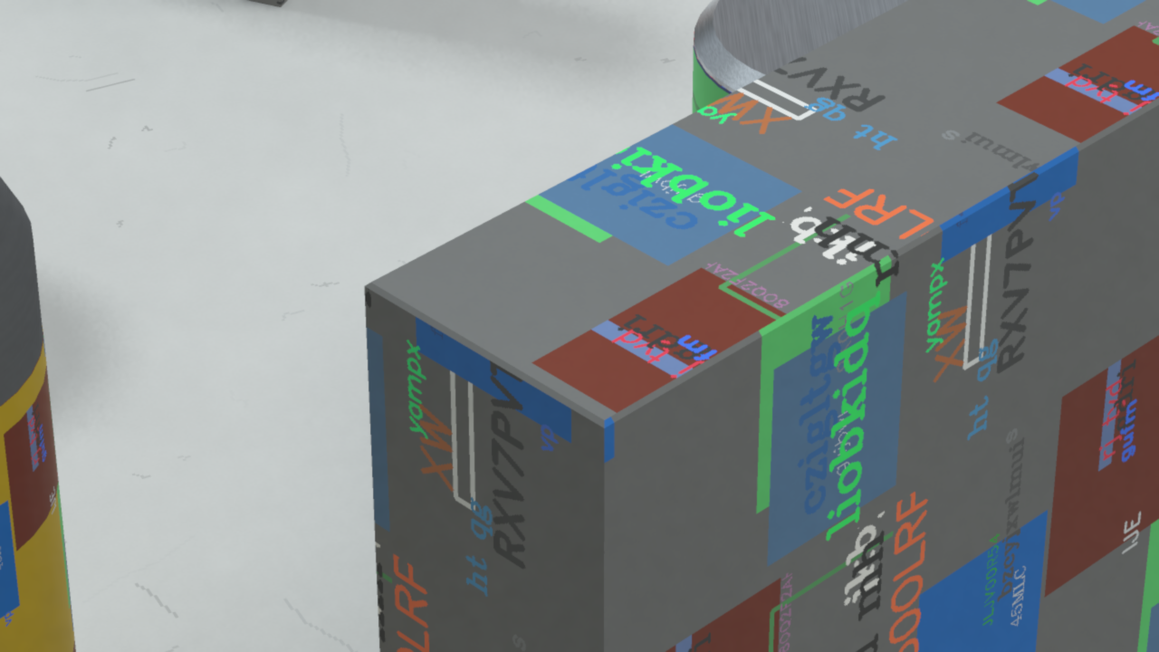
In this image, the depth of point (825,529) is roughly 25.8in.
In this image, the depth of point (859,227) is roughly 25.3in.
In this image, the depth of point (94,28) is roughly 40.6in.
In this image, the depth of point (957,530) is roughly 27.1in.
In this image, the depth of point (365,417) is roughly 34.6in.
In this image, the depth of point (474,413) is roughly 24.4in.
